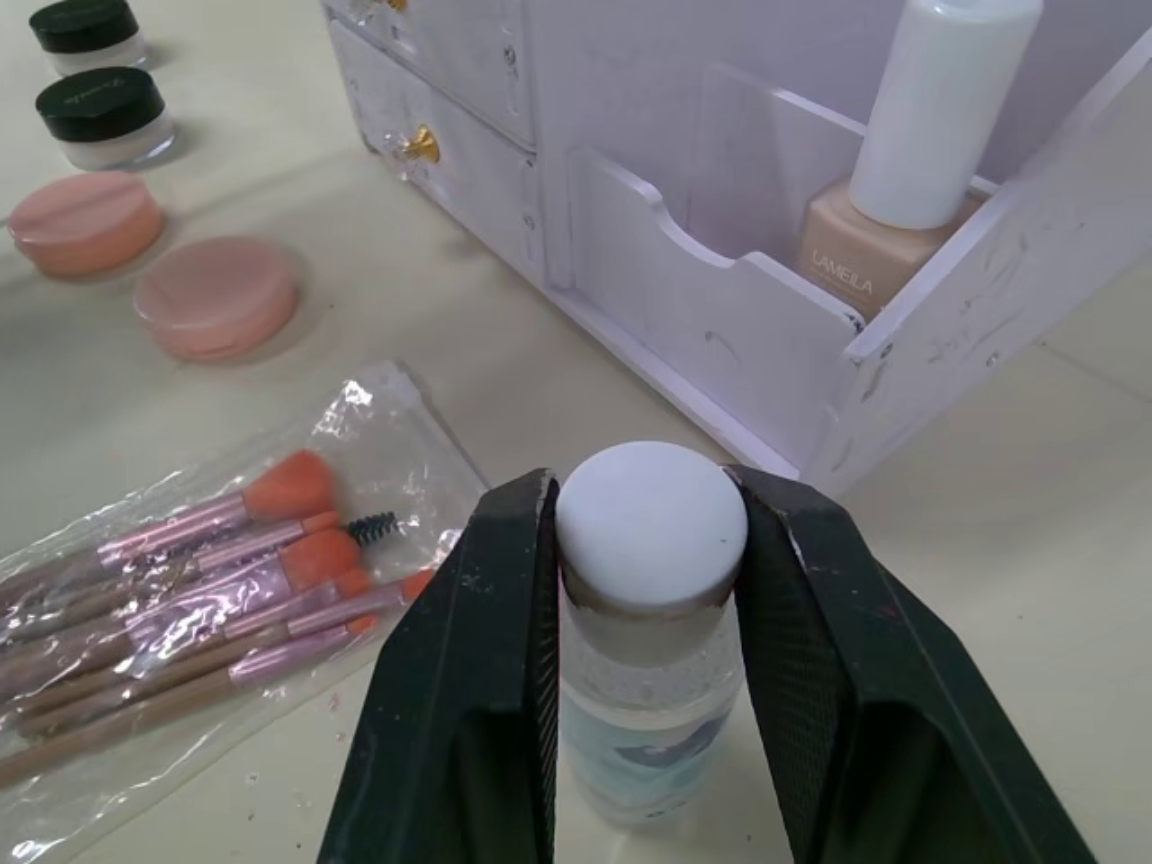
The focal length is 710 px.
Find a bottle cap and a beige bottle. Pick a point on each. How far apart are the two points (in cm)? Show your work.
Bottle cap: pixel (650, 513), depth ≈ 8.6 cm
Beige bottle: pixel (873, 229), depth ≈ 16.2 cm
Offset across the image ≈ 8.1 cm
Depth offset = 16.2 - 8.6 = 7.6 cm
Distance = √(offset across the image² + depth offset²) = √(8.1² + 7.6²) = 11.1 cm
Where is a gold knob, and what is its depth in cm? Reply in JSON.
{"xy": [422, 148], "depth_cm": 26.7}
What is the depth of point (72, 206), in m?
0.300
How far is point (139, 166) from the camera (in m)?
0.337
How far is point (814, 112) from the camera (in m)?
0.199
